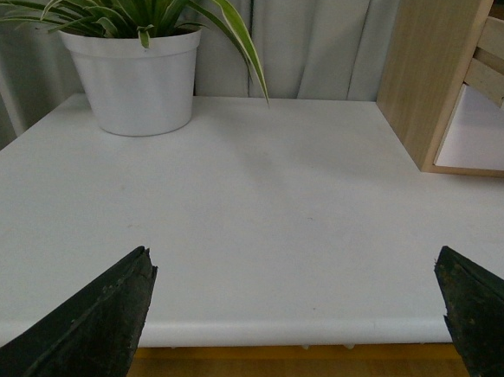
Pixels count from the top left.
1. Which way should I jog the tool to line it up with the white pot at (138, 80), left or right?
Left.
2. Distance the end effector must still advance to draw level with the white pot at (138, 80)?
36.4cm.
